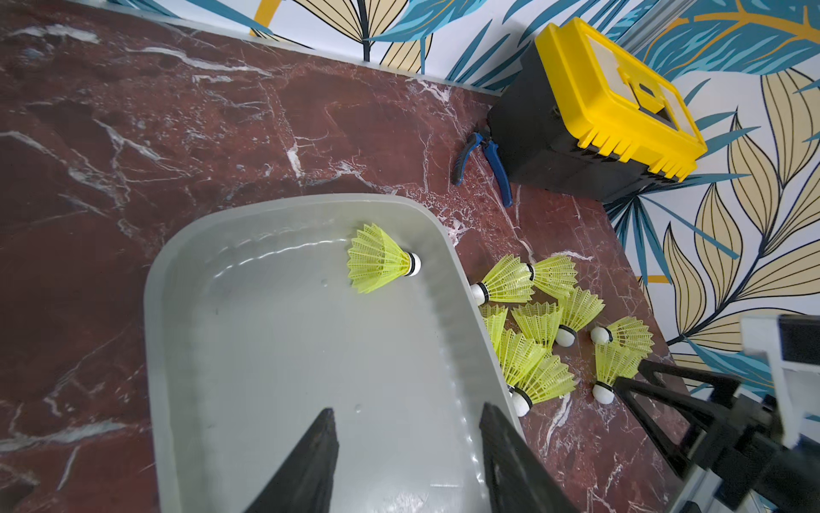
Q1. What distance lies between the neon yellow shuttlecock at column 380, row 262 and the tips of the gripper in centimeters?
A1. approx 19.7 cm

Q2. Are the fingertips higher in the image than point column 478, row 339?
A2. no

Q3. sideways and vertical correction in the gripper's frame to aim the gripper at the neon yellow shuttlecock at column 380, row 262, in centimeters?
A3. 2.8 cm to the left and 4.7 cm down

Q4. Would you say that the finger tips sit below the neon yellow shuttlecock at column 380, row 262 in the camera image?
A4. yes

